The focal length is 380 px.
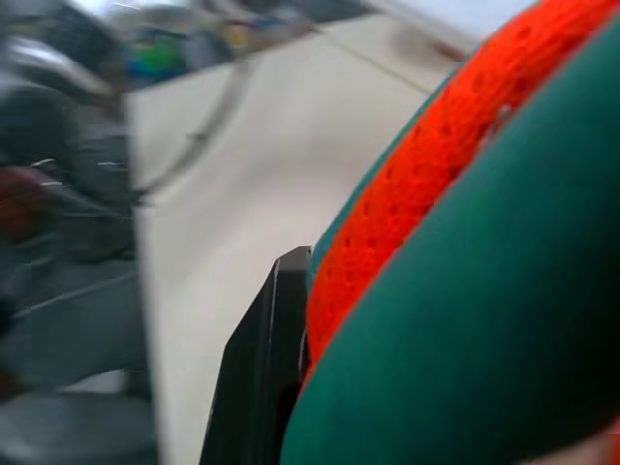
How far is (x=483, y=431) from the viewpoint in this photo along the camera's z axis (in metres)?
0.060

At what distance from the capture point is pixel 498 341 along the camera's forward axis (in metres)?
0.057

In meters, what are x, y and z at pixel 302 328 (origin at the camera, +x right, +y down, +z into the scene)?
(0.000, 0.017, 0.065)

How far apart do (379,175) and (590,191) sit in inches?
1.16

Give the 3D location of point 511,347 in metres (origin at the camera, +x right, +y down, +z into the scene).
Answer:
(0.032, 0.018, 0.058)

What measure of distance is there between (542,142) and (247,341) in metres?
0.054

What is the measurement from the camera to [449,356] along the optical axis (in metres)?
0.057

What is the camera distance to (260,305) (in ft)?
0.228

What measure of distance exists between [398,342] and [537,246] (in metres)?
0.024

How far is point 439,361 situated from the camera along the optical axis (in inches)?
2.24

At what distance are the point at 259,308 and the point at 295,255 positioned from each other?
0.054ft

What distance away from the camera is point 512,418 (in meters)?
0.062

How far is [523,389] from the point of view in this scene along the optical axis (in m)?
0.061

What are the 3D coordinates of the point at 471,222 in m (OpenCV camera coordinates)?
(0.024, -0.001, 0.055)

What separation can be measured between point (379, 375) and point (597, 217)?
0.126 ft

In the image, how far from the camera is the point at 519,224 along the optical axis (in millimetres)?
54

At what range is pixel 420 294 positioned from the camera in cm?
5.7
